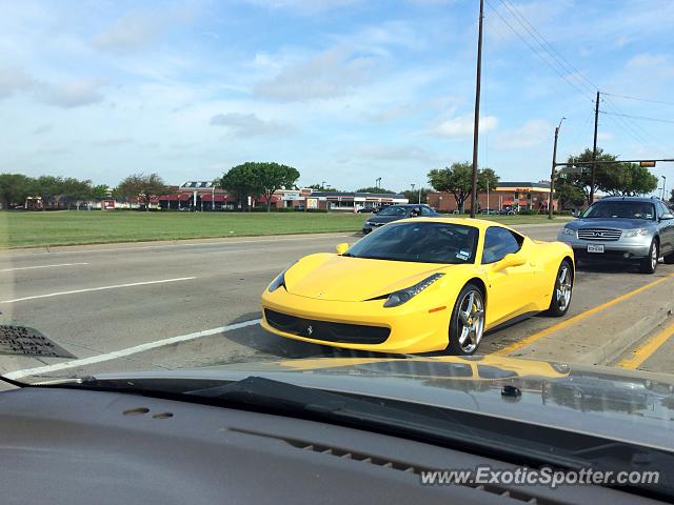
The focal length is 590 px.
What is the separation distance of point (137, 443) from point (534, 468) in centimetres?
137

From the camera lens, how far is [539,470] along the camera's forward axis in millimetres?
1812

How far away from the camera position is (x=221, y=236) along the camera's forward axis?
2536 centimetres

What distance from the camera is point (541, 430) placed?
2.03m

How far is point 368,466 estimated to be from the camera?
1.86 meters

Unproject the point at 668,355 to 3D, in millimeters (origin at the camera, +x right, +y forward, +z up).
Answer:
(3415, 6074, -1059)

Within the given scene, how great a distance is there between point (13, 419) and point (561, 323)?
21.0 feet

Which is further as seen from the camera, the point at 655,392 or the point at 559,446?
the point at 655,392

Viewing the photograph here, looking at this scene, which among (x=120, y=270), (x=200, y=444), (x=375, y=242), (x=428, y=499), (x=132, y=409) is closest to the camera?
(x=428, y=499)

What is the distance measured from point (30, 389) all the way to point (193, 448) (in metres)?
1.33

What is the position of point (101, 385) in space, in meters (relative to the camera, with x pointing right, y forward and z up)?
(-1.15, 2.87, -0.65)

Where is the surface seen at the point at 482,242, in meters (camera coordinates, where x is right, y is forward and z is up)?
(1.58, 6.37, 0.11)

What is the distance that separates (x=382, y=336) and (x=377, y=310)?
0.22 meters

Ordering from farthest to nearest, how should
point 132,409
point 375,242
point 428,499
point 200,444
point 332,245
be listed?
point 332,245, point 375,242, point 132,409, point 200,444, point 428,499

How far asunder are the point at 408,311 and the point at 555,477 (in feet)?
10.6

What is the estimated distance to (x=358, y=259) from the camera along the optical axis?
6.26 m

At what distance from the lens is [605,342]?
19.8ft

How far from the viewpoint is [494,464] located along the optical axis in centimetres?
187

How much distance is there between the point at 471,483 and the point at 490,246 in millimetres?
5013

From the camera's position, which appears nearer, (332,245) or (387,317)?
(387,317)

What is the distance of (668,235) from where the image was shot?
1353 centimetres

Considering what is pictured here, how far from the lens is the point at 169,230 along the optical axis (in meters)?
29.7

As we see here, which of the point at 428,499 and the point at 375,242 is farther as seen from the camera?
the point at 375,242
